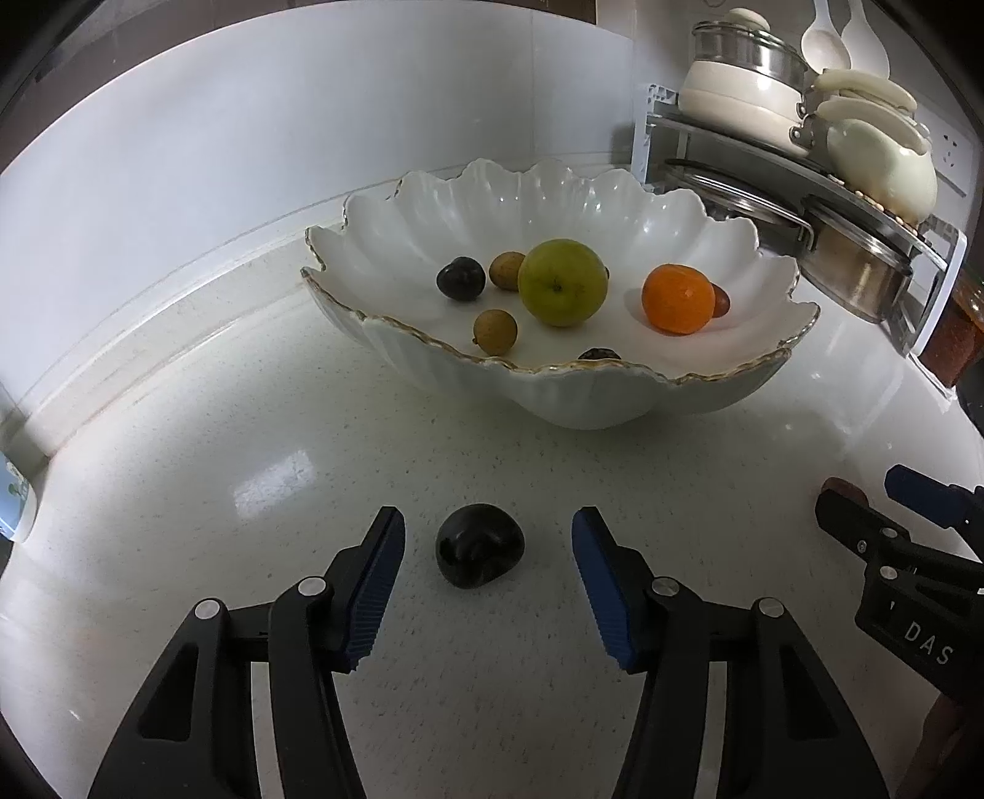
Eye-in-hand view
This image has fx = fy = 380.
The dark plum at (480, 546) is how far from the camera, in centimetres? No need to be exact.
11 cm.
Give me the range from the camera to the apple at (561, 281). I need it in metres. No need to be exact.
0.18 m.
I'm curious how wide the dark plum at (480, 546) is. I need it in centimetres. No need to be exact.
3 cm.
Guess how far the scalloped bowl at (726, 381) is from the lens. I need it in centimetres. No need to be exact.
10 cm.
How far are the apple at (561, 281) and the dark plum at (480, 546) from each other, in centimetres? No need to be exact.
13 cm.
